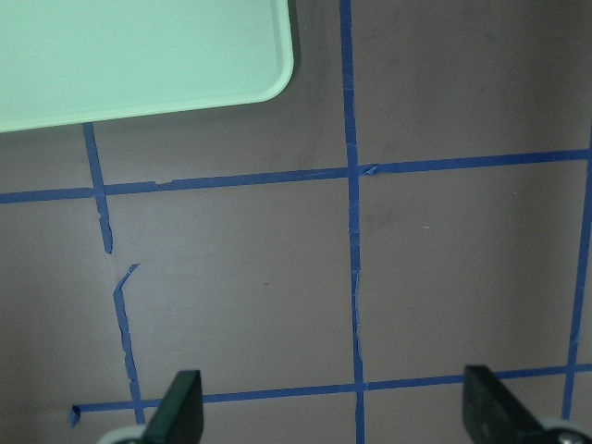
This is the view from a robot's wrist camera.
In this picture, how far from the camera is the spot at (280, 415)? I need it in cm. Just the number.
47.9
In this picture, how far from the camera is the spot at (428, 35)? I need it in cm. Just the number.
38.3
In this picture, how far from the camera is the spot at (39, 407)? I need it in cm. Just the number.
46.5
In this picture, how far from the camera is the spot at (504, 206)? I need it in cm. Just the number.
42.7
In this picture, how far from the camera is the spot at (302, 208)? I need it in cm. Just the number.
41.9
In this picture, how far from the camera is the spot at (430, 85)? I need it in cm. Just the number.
39.4
